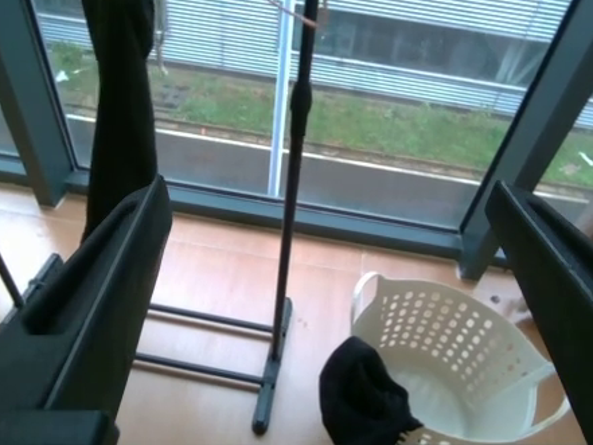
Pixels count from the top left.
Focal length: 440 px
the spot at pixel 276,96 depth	135cm
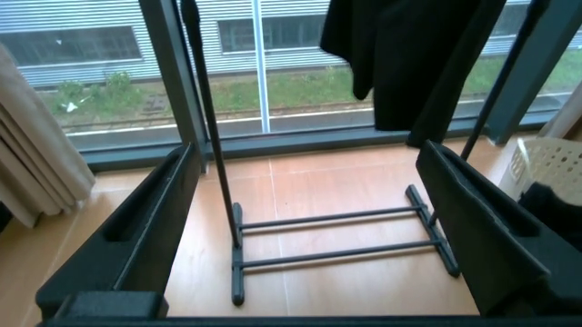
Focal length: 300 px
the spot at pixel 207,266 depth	106cm
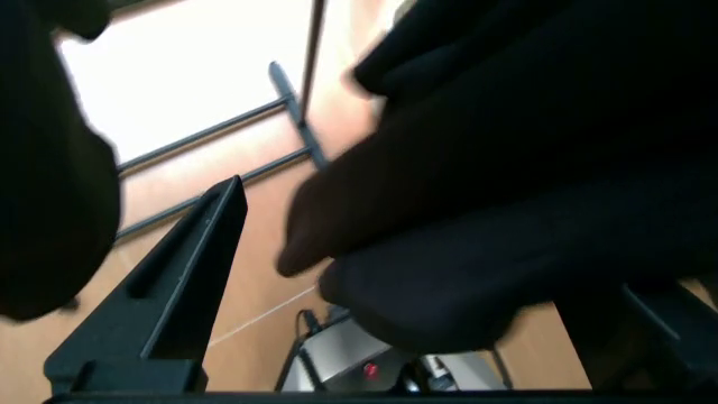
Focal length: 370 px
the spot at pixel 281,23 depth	113cm
